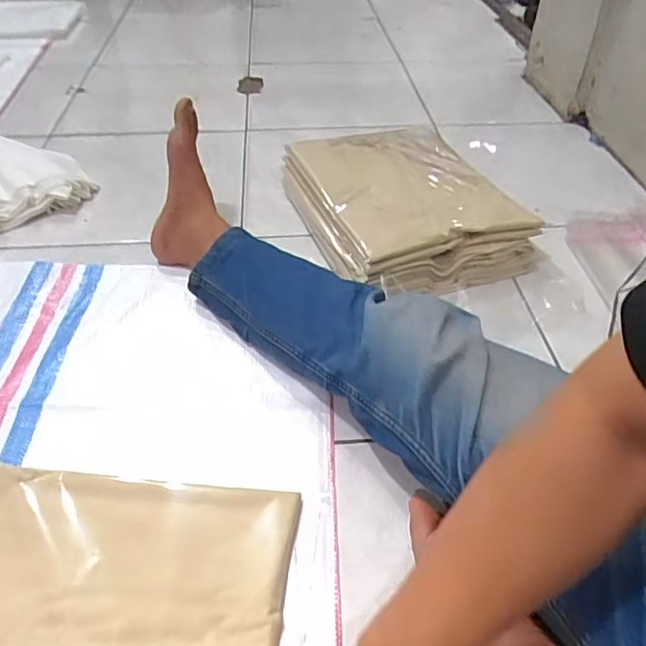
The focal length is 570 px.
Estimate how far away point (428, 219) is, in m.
0.839
